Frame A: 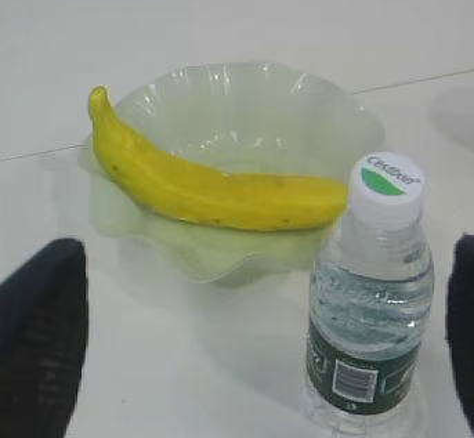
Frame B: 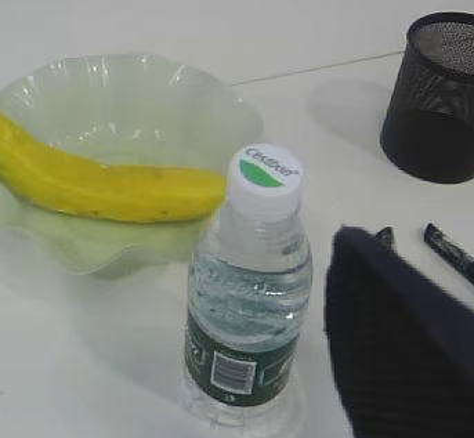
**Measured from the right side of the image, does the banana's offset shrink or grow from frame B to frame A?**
shrink

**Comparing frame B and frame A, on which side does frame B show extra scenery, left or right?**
right

